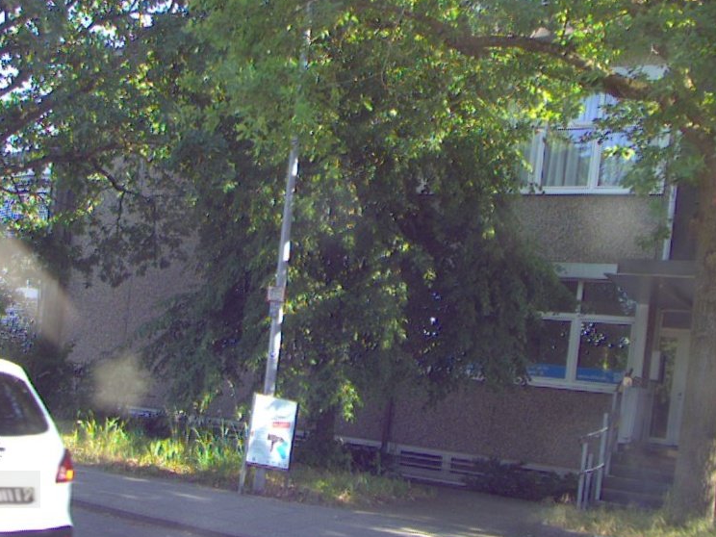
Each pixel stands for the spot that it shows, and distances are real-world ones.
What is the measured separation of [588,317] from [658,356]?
1547 mm

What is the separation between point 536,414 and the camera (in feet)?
64.3

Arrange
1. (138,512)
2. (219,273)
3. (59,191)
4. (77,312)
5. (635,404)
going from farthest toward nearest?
(77,312) → (59,191) → (635,404) → (219,273) → (138,512)

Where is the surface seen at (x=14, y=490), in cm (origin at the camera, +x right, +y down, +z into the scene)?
(-171, 106, 450)

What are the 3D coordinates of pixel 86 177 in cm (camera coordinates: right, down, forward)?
(-658, -214, 2278)

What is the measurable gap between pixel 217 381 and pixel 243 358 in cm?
54

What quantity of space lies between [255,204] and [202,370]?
276cm

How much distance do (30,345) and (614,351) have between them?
14191 mm

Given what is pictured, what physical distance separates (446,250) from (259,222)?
183 inches

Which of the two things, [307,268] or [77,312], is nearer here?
[307,268]

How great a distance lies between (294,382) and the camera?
45.7 ft

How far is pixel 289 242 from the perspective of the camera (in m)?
12.4

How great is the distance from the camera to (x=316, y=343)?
1419cm

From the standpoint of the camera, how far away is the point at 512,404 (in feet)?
65.0

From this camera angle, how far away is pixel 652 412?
19309 millimetres

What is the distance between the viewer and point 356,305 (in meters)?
14.2

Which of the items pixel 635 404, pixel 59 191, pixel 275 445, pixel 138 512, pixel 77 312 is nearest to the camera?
pixel 138 512

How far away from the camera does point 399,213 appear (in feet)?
49.6

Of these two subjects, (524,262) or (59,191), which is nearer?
(524,262)

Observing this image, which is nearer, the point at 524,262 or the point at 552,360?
the point at 524,262

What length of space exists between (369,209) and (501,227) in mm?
1970

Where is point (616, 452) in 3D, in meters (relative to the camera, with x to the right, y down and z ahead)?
(4.43, 3.10, 16.92)

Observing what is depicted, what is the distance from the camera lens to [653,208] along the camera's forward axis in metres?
7.52
